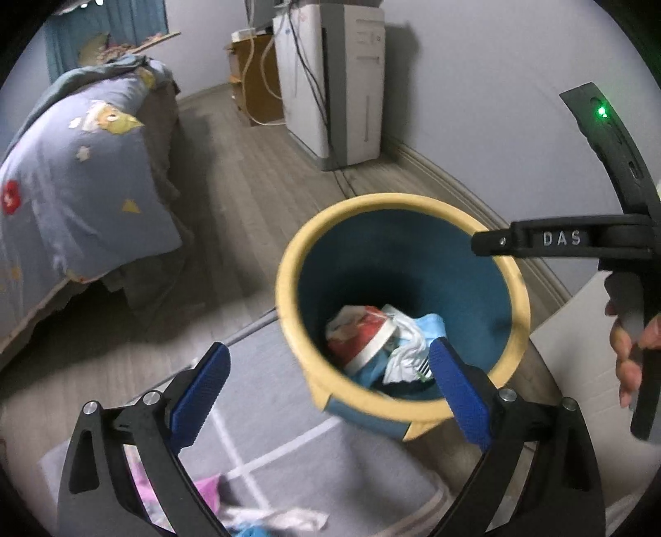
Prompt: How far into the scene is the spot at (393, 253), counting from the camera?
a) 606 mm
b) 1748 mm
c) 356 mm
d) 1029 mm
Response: c

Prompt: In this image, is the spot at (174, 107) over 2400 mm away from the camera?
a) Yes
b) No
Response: b

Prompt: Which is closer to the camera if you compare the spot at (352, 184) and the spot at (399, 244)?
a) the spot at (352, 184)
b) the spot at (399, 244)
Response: b

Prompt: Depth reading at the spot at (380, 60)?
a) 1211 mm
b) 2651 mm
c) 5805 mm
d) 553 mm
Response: d

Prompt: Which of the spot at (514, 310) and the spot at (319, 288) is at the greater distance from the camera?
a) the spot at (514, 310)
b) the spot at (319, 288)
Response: b

